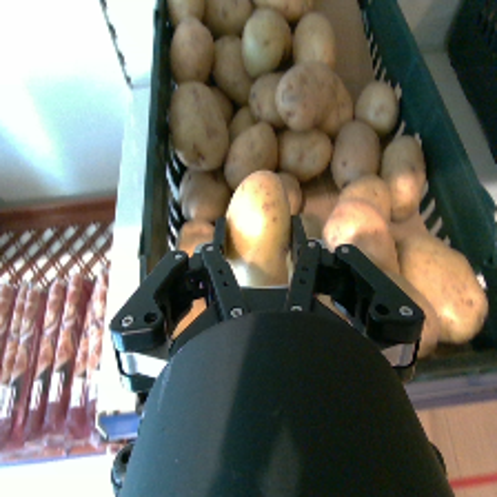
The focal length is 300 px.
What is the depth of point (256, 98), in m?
0.45
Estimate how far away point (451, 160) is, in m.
0.35
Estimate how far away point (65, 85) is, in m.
0.67
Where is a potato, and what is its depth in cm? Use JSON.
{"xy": [256, 149], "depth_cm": 41.3}
